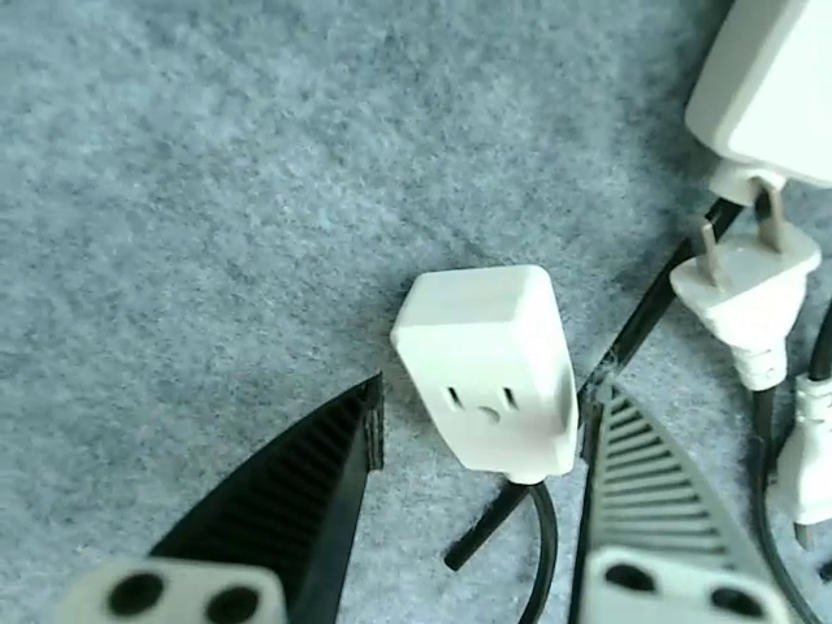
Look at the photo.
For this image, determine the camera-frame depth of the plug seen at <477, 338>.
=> 10.8 cm.
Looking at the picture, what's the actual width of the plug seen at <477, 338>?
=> 3.2 cm.
